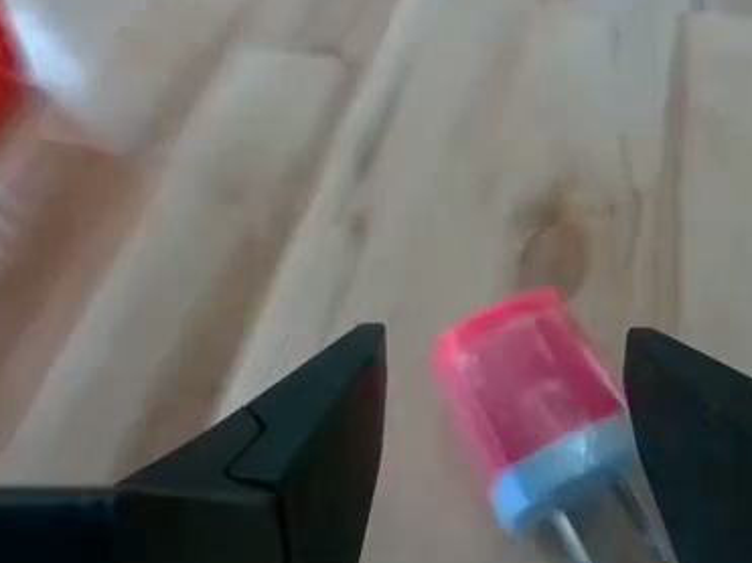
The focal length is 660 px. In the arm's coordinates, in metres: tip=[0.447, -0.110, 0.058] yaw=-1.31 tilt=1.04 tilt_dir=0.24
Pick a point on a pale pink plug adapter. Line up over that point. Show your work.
Pale pink plug adapter: at (530, 412)
Where the gripper would land: (500, 379)
Gap right in the image ≈ 0.005 m
Gap up in the image ≈ -0.005 m
Image right, in the arm's axes = (cos(yaw), sin(yaw)) = (cos(-1.31), sin(-1.31)) = (0.258, -0.966)
Image up, in the arm's axes = (-sin(yaw), cos(yaw)) = (0.966, 0.258)
Move = gap right × image right + gap up × image up = 0.005 × (0.258, -0.966) + (-0.005) × (0.966, 0.258) = (-0.004, -0.006) m
Target = tip + move = (0.447, -0.110) + (-0.004, -0.006) = (0.443, -0.116) m
Length of the move = √((-0.004)² + (-0.006)²) = 0.007 m
Lined up before the move (within 0.02 m)? 0.007 < 0.02, so yes
